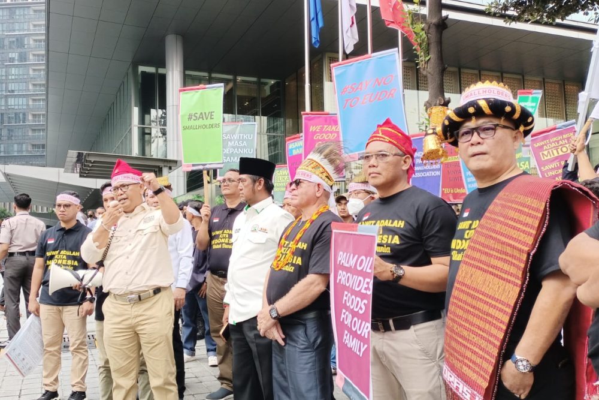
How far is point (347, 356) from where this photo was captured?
266 cm

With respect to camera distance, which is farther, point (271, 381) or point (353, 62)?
point (353, 62)

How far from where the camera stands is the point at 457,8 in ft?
62.2

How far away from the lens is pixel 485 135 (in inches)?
97.3

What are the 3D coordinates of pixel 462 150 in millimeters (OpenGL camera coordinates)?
(791, 239, -2566)

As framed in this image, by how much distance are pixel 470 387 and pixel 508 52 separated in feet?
75.5

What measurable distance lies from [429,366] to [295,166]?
6550mm

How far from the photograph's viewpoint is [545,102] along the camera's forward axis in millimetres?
26062

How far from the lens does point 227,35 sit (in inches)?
784

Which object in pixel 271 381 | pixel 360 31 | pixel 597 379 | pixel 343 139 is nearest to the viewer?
pixel 597 379

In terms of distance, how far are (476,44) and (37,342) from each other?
2027cm

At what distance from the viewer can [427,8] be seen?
6188 millimetres

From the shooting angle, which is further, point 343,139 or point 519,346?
point 343,139

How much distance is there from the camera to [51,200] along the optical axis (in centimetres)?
4050

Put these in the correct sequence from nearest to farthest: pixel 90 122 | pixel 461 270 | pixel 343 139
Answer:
pixel 461 270 → pixel 343 139 → pixel 90 122

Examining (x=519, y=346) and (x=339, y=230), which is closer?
(x=519, y=346)

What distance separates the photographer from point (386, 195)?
126 inches

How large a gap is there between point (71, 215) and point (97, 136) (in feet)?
116

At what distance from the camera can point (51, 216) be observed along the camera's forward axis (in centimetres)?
4100

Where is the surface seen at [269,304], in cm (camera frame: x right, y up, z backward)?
(-20, -71, -358)

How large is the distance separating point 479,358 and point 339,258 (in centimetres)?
89

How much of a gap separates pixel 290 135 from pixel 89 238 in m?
20.4

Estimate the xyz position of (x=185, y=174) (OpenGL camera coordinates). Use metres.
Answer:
(-4.31, 0.98, -20.02)
